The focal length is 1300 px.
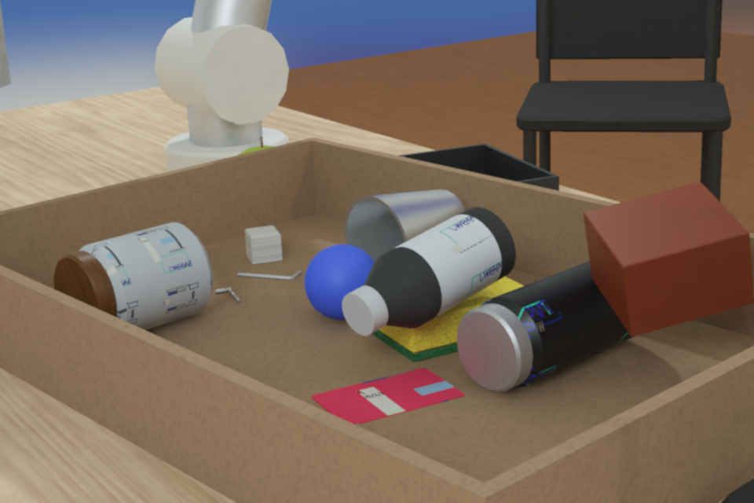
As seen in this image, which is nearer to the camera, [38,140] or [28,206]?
[28,206]

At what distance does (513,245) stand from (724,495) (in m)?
0.254

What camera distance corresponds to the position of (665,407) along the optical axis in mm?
643

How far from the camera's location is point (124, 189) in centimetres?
109.8

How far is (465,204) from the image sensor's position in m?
1.092

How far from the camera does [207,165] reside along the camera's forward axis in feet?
3.777

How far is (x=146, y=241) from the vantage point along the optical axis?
94.8 cm

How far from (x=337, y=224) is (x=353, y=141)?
0.350 meters

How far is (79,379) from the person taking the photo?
2.721 feet

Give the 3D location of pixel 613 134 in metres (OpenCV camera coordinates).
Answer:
(0.824, -0.407, 4.520)

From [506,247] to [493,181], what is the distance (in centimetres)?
17.9

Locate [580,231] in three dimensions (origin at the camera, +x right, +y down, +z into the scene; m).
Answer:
(0.157, -0.016, 1.004)

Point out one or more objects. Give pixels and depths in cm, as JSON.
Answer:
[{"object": "card", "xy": [387, 396], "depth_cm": 83.7}, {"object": "ball", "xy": [335, 277], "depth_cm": 94.2}]

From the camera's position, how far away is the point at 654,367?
0.865 meters

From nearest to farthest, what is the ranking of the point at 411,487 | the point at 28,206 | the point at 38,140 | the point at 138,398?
the point at 411,487
the point at 138,398
the point at 28,206
the point at 38,140

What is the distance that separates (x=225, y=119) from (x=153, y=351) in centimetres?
65.9

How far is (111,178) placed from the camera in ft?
4.674
